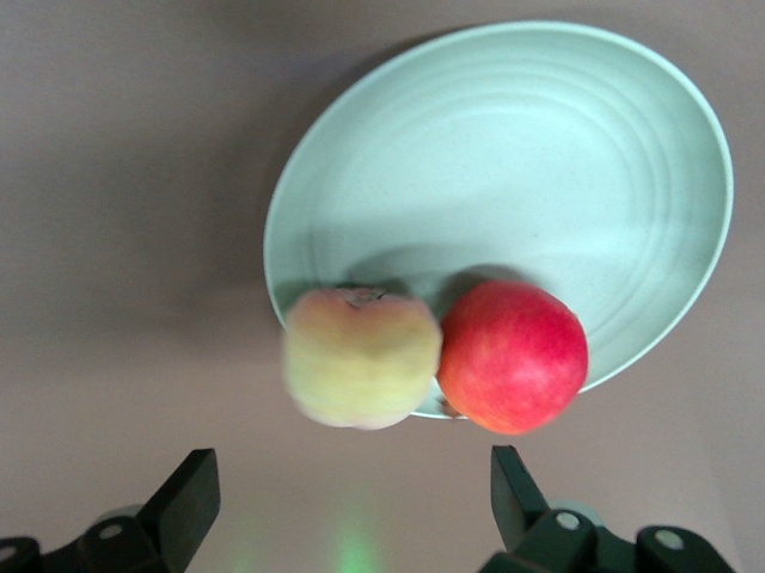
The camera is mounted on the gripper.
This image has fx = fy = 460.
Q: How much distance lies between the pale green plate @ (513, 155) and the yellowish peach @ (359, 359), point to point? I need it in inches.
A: About 4.8 in, straight-line.
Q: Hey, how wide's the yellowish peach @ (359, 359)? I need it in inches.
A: Close to 3.1 in.
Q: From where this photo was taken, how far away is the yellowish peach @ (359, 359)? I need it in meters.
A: About 0.214 m.
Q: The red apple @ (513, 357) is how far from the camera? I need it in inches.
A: It's 8.7 in away.
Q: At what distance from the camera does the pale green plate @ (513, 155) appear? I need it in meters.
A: I'd estimate 0.220 m.
